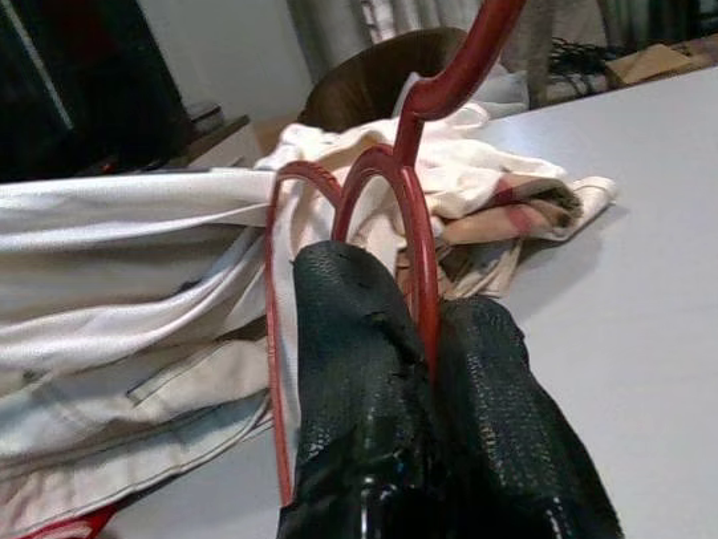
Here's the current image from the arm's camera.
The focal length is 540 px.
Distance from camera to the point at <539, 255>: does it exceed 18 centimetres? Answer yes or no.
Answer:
Yes.
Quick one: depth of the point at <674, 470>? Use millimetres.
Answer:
207 millimetres.
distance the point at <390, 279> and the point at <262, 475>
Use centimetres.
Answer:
22.5 centimetres.
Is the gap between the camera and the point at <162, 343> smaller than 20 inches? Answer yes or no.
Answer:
Yes.
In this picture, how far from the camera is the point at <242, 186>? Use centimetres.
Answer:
27.0 centimetres.
